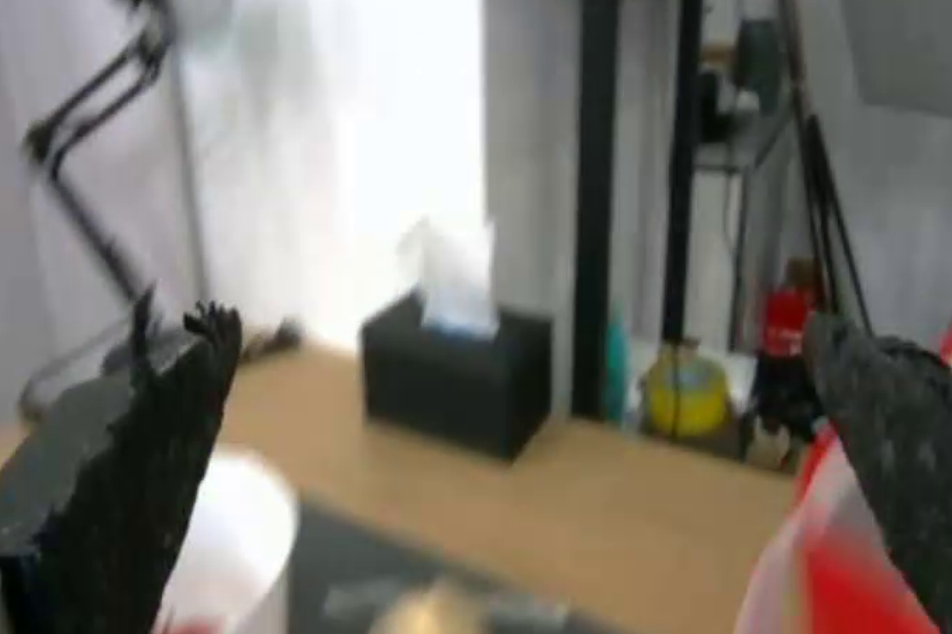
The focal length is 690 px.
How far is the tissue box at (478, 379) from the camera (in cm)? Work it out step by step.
Physical size: about 22.6 cm
Edges: (363, 359), (550, 392)
Apparent size = sqrt((550 - 363)^2 + (392 - 359)^2) = 190 px
Depth = focal length * physical size / apparent size = 690 * 22.6 / 190 = 82.1 cm
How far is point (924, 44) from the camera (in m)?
1.54
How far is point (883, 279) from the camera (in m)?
2.66
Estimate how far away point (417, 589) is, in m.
0.61
